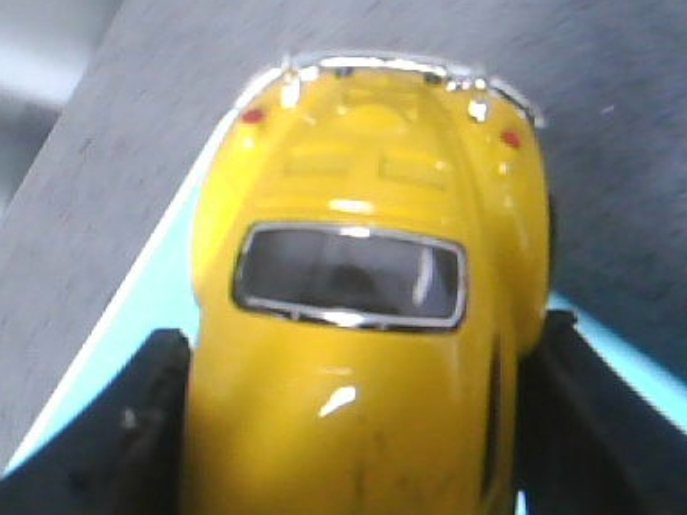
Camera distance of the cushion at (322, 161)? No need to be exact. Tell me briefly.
The camera can't see the cushion from here.

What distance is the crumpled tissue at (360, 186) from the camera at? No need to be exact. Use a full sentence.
I can't tell, because I don't see any crumpled tissue.

What distance separates the yellow beetle at (356, 383) from the camera? No need to be exact. Tell me briefly.
The depth is 9 cm.

Could you check which is nearer to the camera, point (616, 261) or point (379, 336)? Tell me briefly.
It looks like point (379, 336) is nearer.

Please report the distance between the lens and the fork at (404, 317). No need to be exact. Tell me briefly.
I don't see the fork anywhere in the frame.

